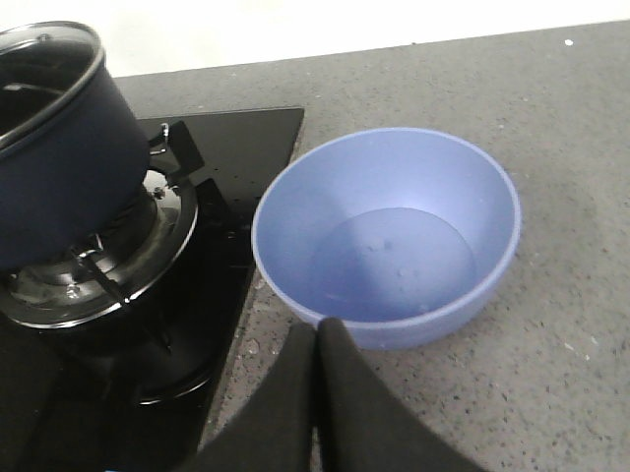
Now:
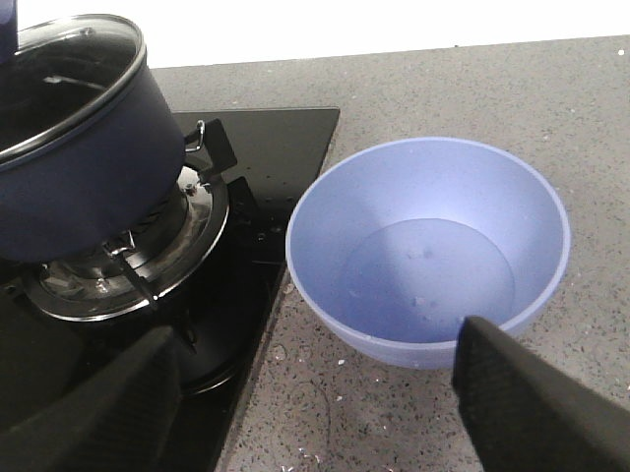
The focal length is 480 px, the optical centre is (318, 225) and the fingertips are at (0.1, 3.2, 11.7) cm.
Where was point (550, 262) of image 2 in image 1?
[504, 241]
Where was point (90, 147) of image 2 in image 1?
[50, 150]
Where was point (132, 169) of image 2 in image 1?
[95, 172]
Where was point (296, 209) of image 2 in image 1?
[261, 204]
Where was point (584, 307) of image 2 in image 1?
[542, 284]
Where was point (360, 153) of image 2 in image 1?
[321, 147]
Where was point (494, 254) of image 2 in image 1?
[455, 238]
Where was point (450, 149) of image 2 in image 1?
[407, 139]
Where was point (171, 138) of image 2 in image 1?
[134, 141]
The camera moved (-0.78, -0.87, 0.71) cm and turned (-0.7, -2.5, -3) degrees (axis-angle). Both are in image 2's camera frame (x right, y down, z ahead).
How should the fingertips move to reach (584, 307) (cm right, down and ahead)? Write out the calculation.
In image 1: (542, 284)
Lens distortion: small, but there's too little parallax to triangulate reliably
Depth ≈ 28.7 cm
Right of the camera ≈ 15.7 cm
Down from the camera ≈ 4.8 cm
Offset = (right, down, depth) − fingertips = (15.7, 4.8, 28.7) − (0.1, 3.2, 11.7) = (15.6, 1.6, 17.0) cm
Would closing now pinch that exact spot? no
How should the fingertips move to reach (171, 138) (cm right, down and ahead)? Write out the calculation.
In image 1: (134, 141)
Lens distortion: small, but there's too little parallax to triangulate reliably
Depth ≈ 33.4 cm
Right of the camera = (x − centre x) × depth / focal length = (171 − 318) × 33.4 / 480 = -10.2 cm
Down from the camera = (y − centre y) × depth / focal length = (138 − 225) × 33.4 / 480 = -6.1 cm
Offset = (right, down, depth) − fingertips = (-10.2, -6.1, 33.4) − (0.1, 3.2, 11.7) = (-10.3, -9.3, 21.7) cm
Would closing now pinch that exact spot? no
